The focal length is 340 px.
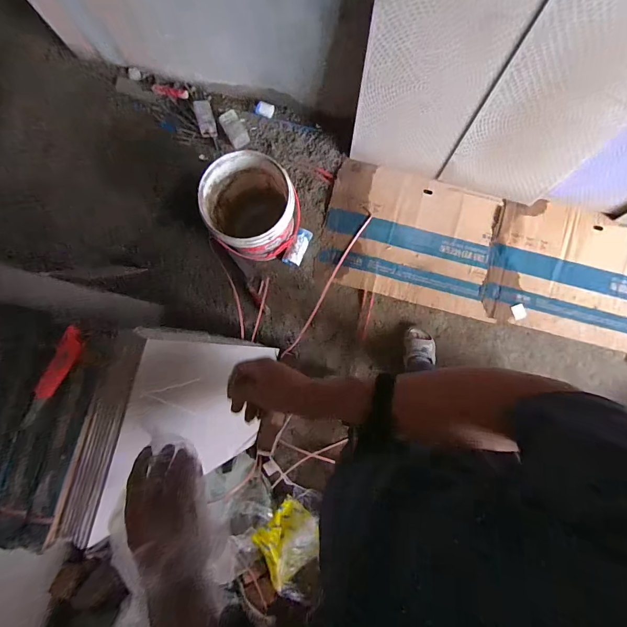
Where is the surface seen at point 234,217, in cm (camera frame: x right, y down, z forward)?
(-31.9, -38.5, 137.5)

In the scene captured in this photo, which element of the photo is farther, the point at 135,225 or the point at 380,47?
the point at 135,225

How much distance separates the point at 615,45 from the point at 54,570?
7.152 ft

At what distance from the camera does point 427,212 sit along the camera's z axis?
4.656 ft

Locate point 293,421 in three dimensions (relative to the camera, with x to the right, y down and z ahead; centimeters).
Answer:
(-8.1, 44.7, 141.2)

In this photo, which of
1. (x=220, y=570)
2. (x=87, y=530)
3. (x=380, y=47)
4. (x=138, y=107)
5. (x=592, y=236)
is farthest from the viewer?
(x=138, y=107)

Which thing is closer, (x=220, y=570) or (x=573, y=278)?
(x=220, y=570)

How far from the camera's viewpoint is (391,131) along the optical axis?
1.271 meters

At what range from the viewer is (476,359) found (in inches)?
52.97

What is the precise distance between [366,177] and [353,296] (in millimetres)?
501

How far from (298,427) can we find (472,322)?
82.6 cm

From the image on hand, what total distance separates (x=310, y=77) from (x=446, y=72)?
1.951 ft

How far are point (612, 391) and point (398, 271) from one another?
3.071 feet

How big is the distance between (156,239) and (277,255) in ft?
1.884

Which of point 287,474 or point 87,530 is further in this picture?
point 287,474

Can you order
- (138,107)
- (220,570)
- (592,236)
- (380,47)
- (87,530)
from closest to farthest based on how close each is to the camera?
(87,530), (380,47), (220,570), (592,236), (138,107)

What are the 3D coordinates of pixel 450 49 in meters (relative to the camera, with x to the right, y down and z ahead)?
(0.383, -0.738, 0.955)

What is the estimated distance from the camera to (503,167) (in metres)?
1.289

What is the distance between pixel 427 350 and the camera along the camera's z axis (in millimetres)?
1305

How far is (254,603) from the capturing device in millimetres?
1266

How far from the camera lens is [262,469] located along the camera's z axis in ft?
4.443

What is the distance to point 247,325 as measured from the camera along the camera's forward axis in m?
1.489

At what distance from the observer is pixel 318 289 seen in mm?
1426
